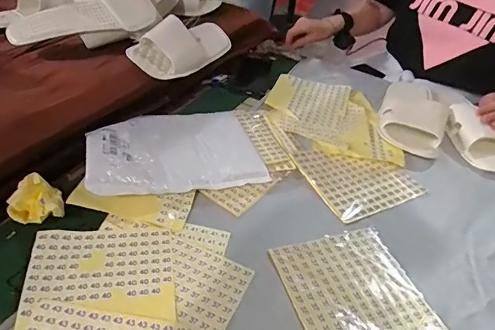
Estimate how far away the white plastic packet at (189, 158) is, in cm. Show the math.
Opposite edges: (84, 177), (266, 167)
Real span across the line of sight ~ 29.2 cm
Apparent span = sqrt((266 - 84)**2 + (177 - 167)**2) = 182 px
Focal length ~ 400 px
Distance = focal length * real span / apparent span = 400 * 29.2 / 182 = 64.2 cm
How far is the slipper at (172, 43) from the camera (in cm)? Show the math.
Opposite edges: (146, 74), (212, 22)
Real span across the line of sight ~ 15.6 cm
Apparent span = sqrt((212 - 146)**2 + (74 - 22)**2) = 84 px
Distance = focal length * real span / apparent span = 400 * 15.6 / 84 = 74.3 cm
